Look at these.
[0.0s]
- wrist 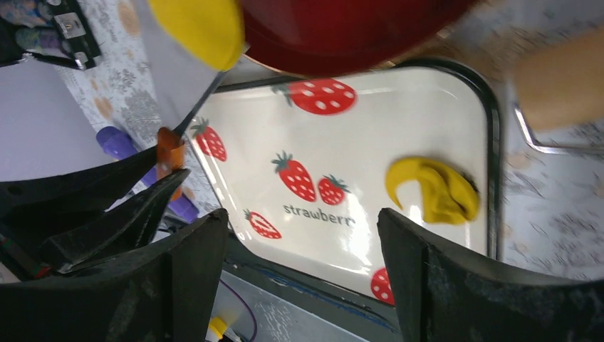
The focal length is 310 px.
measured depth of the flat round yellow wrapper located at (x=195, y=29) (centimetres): 15.1
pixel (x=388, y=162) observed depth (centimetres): 25.6
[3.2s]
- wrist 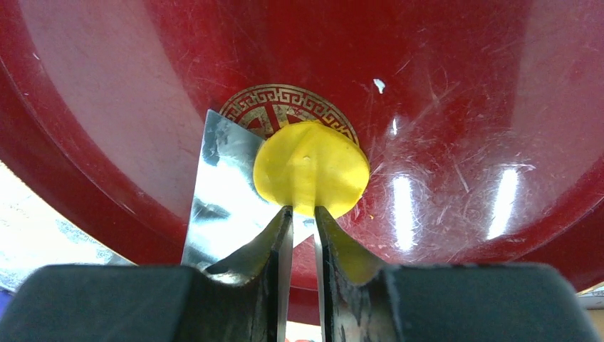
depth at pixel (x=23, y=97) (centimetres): 15.4
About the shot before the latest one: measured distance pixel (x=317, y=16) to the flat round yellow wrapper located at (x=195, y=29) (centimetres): 10.2
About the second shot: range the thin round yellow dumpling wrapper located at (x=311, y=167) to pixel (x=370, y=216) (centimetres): 5.4
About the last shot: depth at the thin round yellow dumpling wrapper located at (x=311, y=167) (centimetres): 13.5
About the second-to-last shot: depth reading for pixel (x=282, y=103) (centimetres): 29.0
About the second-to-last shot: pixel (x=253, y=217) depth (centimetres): 44.8
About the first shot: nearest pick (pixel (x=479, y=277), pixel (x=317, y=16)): pixel (x=479, y=277)
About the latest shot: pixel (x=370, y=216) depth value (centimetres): 16.9
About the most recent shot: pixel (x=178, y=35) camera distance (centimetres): 11.9
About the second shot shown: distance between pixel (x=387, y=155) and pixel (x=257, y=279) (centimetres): 9.3
